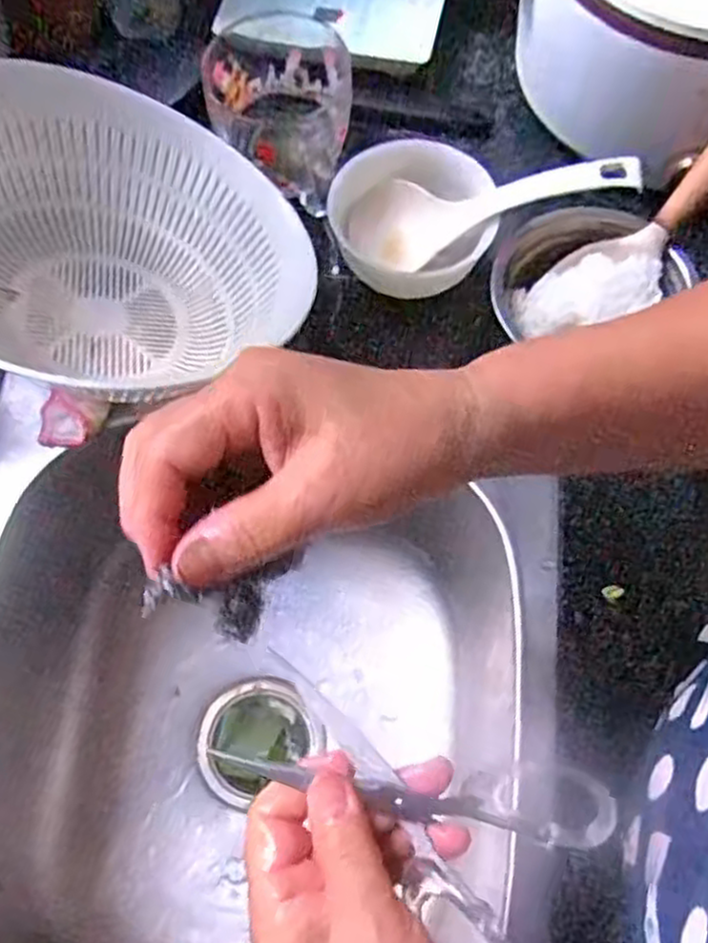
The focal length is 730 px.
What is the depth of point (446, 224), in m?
0.489
